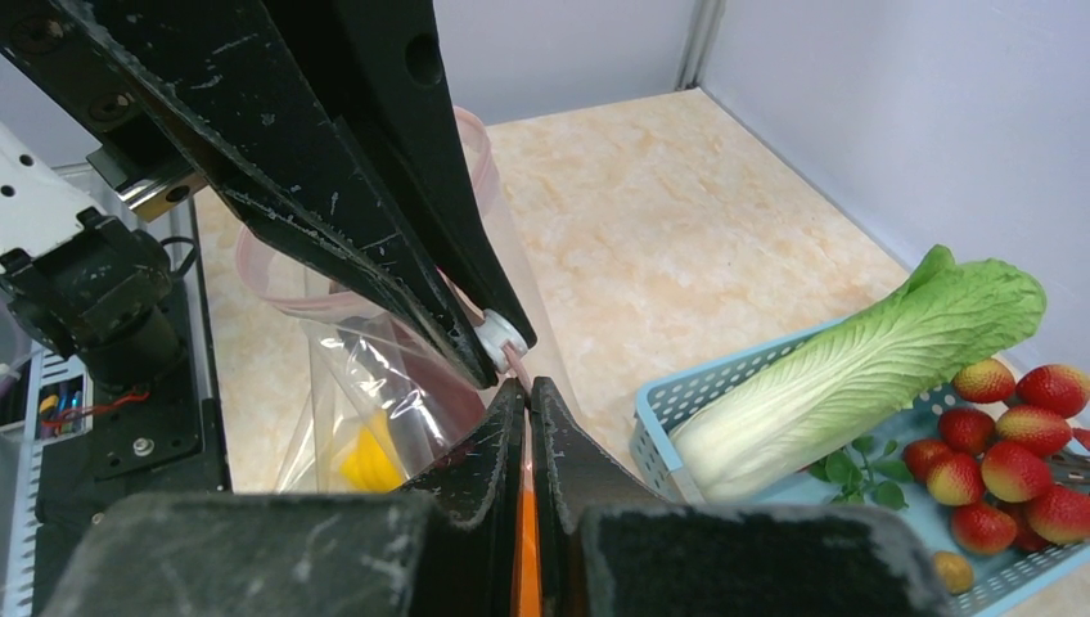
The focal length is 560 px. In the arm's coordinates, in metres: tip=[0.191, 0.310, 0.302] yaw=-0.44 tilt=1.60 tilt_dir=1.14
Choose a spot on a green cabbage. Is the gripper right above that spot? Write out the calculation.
Green cabbage: pixel (963, 311)
Where the gripper would land: below the image
Offset right in the image ≈ 0.326 m
Offset up in the image ≈ 0.183 m
Image right, in the arm's axes = (cos(yaw), sin(yaw)) = (cos(-0.44), sin(-0.44)) = (0.905, -0.426)
Image up, in the arm's axes = (-sin(yaw), cos(yaw)) = (0.426, 0.905)
Move = offset right * image right + offset up * image up = 0.326 * (0.905, -0.426) + 0.183 * (0.426, 0.905) = (0.373, 0.027) m
New position = tip + move = (0.191, 0.310) + (0.373, 0.027) = (0.564, 0.337) m
Distance to move = sqrt(0.373^2 + 0.027^2) = 0.374 m
Lined up (within 0.02 m)? 0.374 >= 0.02, so no
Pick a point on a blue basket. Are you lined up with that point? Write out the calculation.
Blue basket: pixel (1008, 585)
Where the gripper would land: below the image
Offset right in the image ≈ 0.325 m
Offset up in the image ≈ 0.020 m
Image right, in the arm's axes = (cos(yaw), sin(yaw)) = (cos(-0.44), sin(-0.44)) = (0.905, -0.426)
Image up, in the arm's axes = (-sin(yaw), cos(yaw)) = (0.426, 0.905)
Move = offset right * image right + offset up * image up = 0.325 * (0.905, -0.426) + 0.020 * (0.426, 0.905) = (0.303, -0.120) m
New position = tip + move = (0.191, 0.310) + (0.303, -0.120) = (0.494, 0.190) m
Distance to move = sqrt(0.303^2 + (-0.120)^2) = 0.326 m
Lined up (within 0.02 m)? 0.326 >= 0.02, so no
